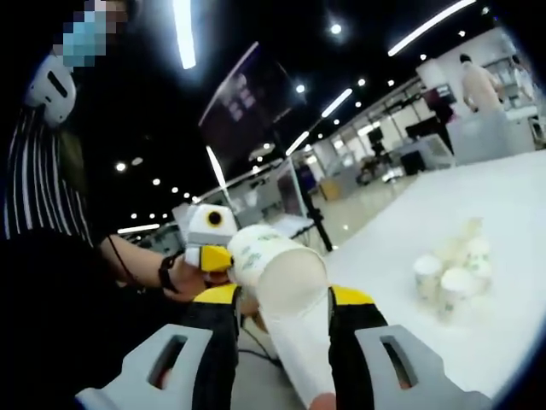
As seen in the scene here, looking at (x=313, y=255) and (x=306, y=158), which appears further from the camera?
(x=306, y=158)

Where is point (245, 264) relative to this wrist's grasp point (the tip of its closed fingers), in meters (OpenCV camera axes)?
(-0.040, -0.013, 0.003)

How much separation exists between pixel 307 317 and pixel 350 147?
17.173ft

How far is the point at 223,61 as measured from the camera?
177.3 cm

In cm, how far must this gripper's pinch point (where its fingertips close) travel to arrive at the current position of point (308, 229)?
51.9

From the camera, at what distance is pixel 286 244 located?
12.6cm

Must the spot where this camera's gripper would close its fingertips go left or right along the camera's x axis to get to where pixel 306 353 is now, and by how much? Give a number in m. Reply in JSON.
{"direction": "right", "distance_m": 0.036}

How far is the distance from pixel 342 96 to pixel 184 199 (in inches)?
216.12

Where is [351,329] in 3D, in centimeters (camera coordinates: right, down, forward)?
(2.9, 5.2, 6.1)

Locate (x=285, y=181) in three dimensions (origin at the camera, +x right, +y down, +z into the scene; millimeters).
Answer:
(12, -113, 767)

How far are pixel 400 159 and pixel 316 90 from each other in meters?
2.704

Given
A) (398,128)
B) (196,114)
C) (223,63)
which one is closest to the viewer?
(223,63)

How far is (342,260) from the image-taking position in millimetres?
580

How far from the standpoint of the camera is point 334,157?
4.975 meters

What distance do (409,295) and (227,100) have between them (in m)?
0.931

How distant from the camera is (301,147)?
5.158 meters

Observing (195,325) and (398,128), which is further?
(398,128)

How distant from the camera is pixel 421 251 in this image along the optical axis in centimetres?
36.9

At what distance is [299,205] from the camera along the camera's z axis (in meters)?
0.665

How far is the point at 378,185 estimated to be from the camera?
4477mm

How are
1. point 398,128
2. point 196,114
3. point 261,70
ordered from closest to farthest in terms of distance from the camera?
point 261,70
point 196,114
point 398,128

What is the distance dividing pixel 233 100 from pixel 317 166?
184.23 inches

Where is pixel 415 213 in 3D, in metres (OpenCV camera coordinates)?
(0.526, 0.019, 0.575)

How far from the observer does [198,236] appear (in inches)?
9.90

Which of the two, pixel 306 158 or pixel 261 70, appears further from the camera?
pixel 306 158

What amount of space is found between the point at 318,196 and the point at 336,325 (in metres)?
5.309

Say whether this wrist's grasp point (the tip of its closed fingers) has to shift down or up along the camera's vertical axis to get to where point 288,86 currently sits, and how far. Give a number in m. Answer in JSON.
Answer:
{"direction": "up", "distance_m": 0.459}
